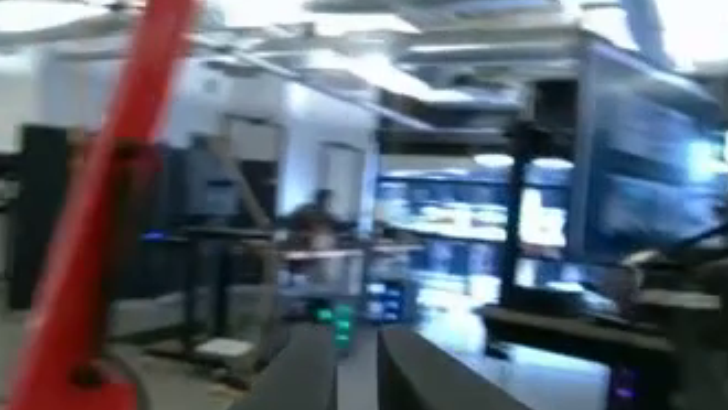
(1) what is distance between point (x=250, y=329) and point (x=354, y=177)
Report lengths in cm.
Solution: 149.3
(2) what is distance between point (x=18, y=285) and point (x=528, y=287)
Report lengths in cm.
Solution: 469.0
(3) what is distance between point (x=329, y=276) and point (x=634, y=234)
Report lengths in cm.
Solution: 368.4
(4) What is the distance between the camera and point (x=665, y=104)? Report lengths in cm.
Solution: 151.1
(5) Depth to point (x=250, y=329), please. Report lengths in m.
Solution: 4.636
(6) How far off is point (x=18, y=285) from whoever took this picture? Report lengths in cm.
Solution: 508.9
